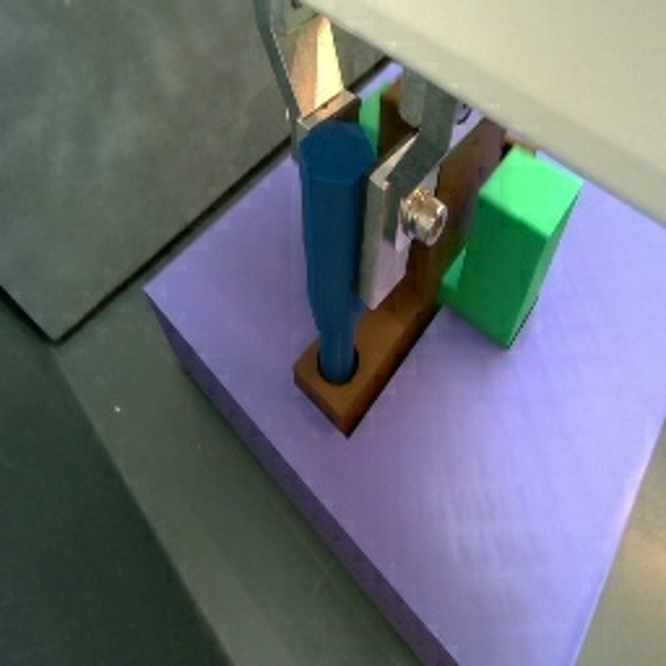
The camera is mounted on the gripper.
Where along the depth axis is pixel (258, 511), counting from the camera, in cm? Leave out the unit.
22.0
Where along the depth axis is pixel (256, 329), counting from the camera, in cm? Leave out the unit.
21.0
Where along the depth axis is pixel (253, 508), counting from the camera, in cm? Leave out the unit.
22.1
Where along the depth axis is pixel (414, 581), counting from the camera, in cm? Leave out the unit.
15.1
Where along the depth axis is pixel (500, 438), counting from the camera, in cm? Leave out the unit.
17.3
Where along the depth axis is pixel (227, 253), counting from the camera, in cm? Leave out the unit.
23.6
